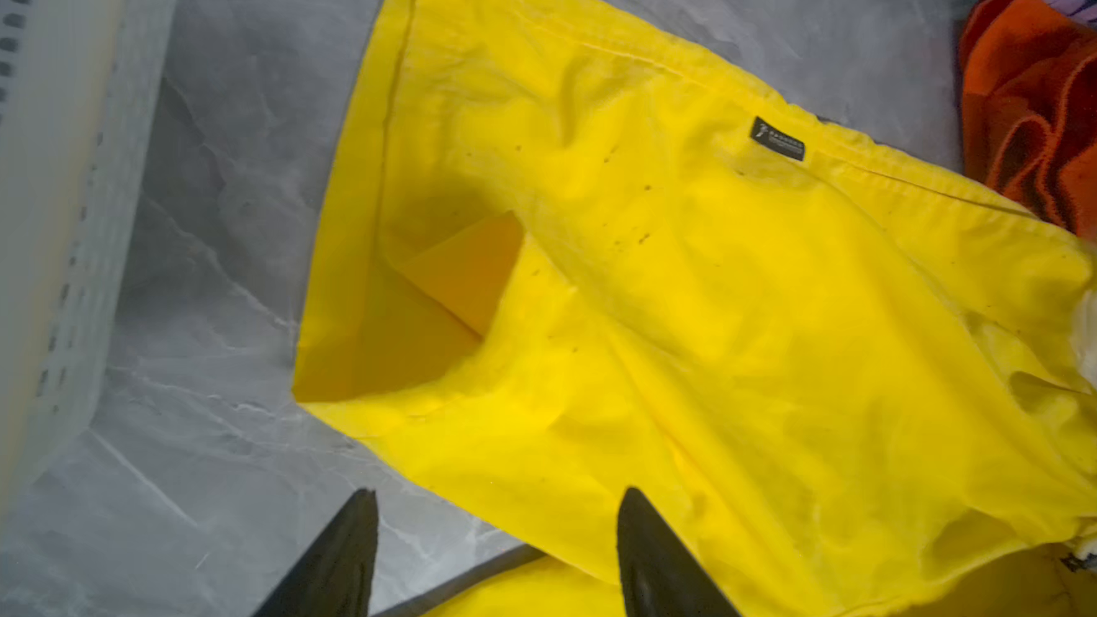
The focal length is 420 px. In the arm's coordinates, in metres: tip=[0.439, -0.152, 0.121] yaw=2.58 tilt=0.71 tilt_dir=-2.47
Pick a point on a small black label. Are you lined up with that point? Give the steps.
Small black label: pixel (767, 135)
Spot straight below the gripper: (440, 446)
Offset right in the image ≈ 0.204 m
Offset up in the image ≈ 0.165 m
Image right, in the arm's axes = (cos(yaw), sin(yaw)) = (cos(2.58), sin(2.58)) = (-0.846, 0.533)
Image up, in the arm's axes = (-sin(yaw), cos(yaw)) = (-0.533, -0.846)
Move = offset right × image right + offset up × image up = 0.204 × (-0.846, 0.533) + 0.165 × (-0.533, -0.846) = (-0.261, -0.031) m
Goal = tip + move = (0.439, -0.152) + (-0.261, -0.031) = (0.178, -0.183) m
Distance to move = √((-0.261)² + (-0.031)²) = 0.263 m
Lined up (within 0.02 m)? 0.263 ≥ 0.02, so no
